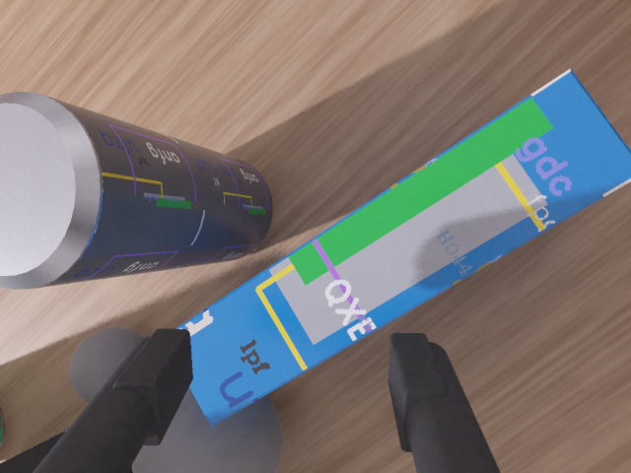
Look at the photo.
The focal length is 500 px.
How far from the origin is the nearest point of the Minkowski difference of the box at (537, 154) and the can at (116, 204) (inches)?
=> 0.9 inches
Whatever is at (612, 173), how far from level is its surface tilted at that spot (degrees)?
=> 0 deg
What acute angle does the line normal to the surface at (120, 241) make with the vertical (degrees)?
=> 90 deg
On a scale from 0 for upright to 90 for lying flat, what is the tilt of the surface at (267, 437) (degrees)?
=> 13 deg
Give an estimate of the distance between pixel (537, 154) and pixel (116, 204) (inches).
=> 4.4 inches
